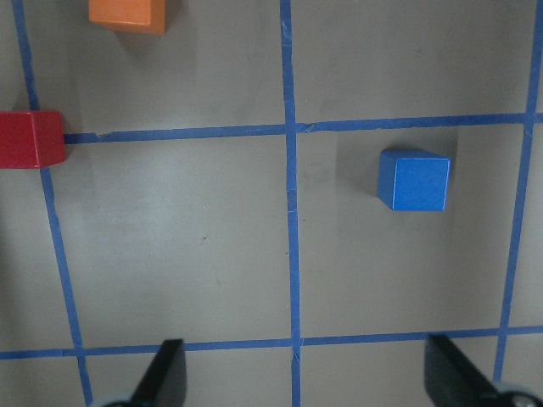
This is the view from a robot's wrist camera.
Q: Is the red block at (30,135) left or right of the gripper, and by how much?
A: That's 21.9 centimeters left.
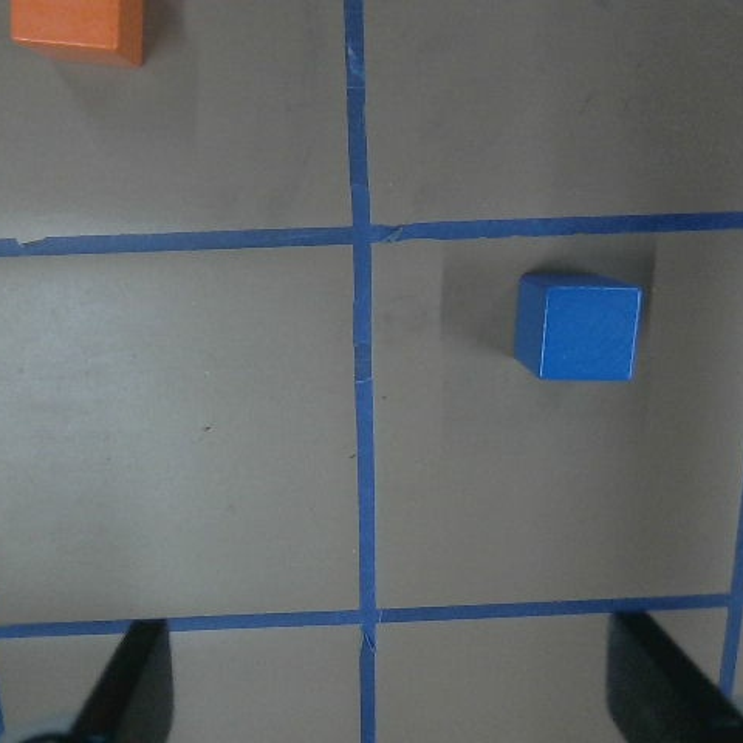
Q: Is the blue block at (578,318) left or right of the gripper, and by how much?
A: That's 11.2 centimeters right.
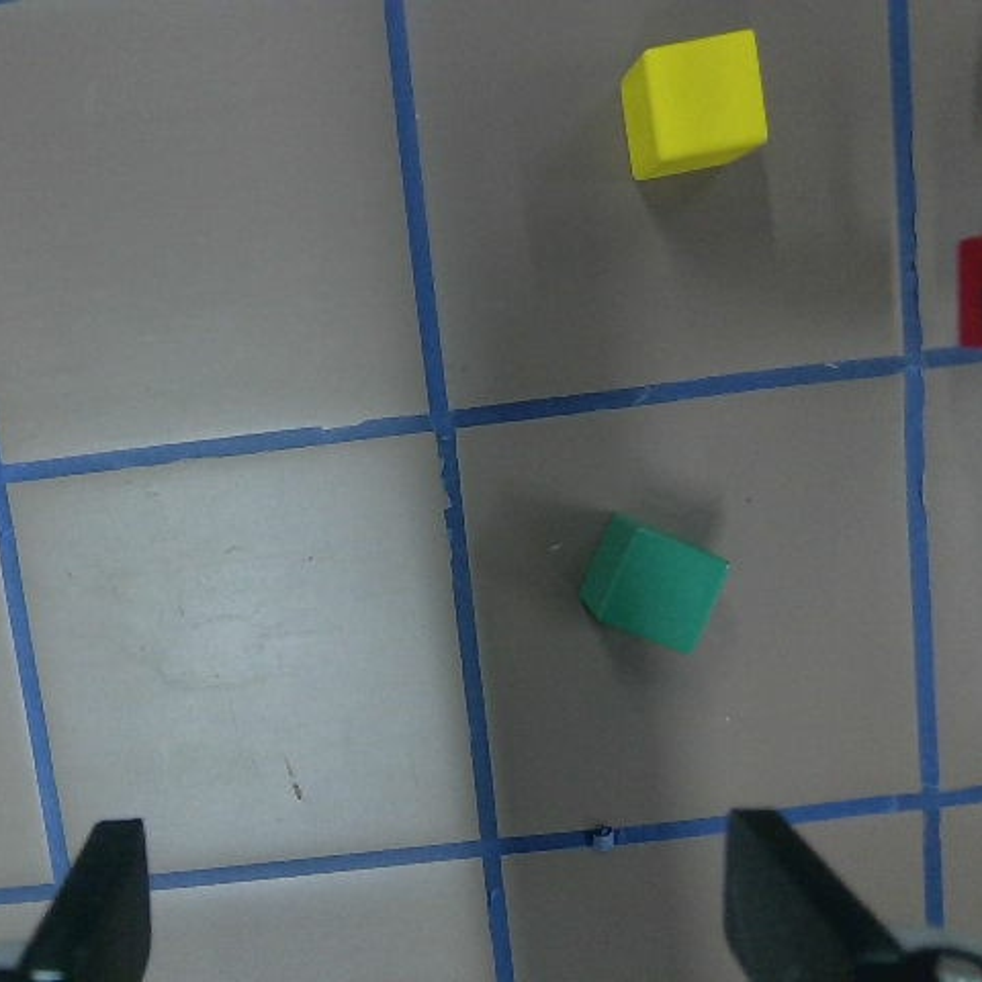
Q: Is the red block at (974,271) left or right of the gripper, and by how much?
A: That's 24.7 centimeters right.
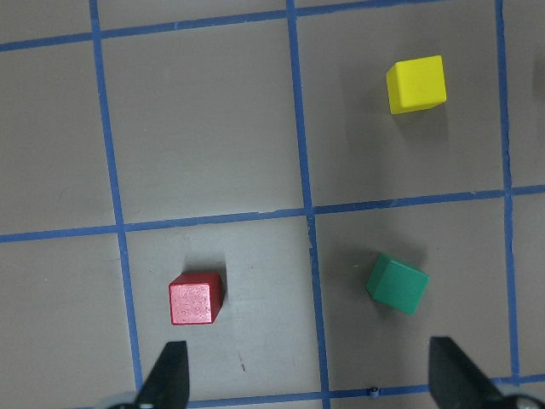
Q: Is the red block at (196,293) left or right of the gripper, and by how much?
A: That's 10.4 centimeters left.
